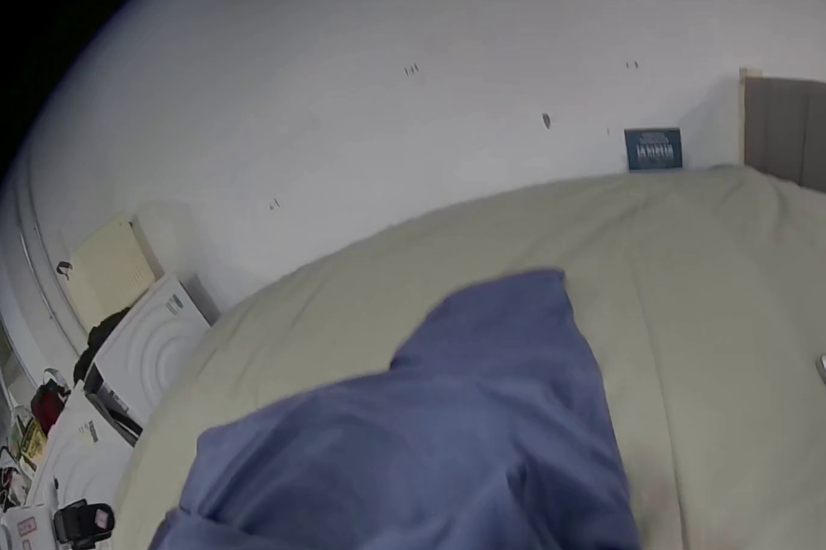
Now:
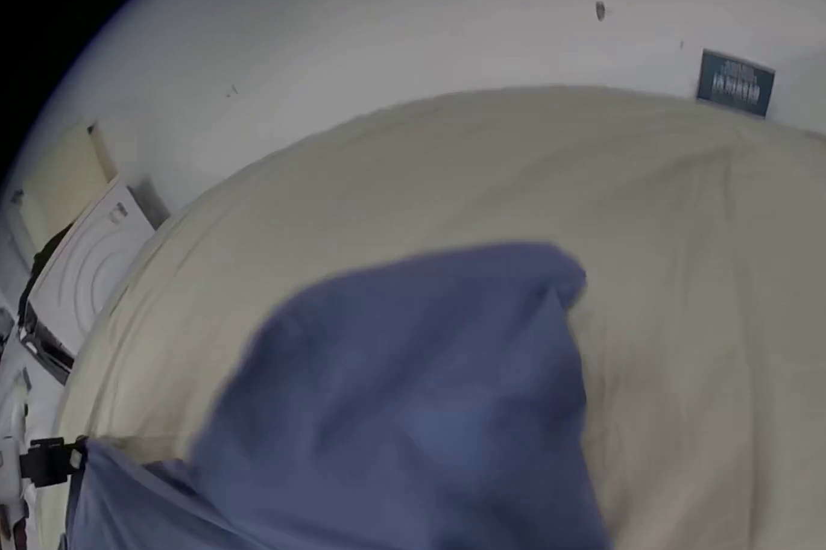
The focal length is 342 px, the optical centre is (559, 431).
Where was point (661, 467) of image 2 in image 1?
[614, 315]
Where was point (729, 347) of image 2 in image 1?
[636, 282]
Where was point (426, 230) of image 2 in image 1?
[502, 274]
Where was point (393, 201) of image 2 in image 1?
[477, 267]
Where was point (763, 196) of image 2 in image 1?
[660, 221]
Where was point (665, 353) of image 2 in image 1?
[610, 289]
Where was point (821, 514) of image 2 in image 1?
[688, 317]
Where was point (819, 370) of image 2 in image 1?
[682, 279]
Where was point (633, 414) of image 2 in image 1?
[601, 306]
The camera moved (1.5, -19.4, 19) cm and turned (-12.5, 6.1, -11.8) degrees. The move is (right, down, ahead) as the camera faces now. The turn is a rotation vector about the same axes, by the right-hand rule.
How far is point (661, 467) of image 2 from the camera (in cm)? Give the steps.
Same point in image 1: (614, 315)
Lens distortion: small
With the camera's turn undone = (614, 315) rotated by (12.5, -6.1, 11.8) degrees = (613, 239)
Shift in y = 239 - 467 = -228 px
Pixels from centre = 239 - 431 = -192 px
Depth = (focal length × move down - pixels from centre × move ahead) / shift = (342 × (-19.4) - (-192) × 19) / (-228) = (-6634.8 - (-3648)) / (-228) = -2986.8 / (-228) = 13.1 cm
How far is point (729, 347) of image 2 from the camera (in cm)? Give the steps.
Same point in image 1: (636, 282)
Lens distortion: too large to triangulate
Depth by eye ≈ 14.3 cm
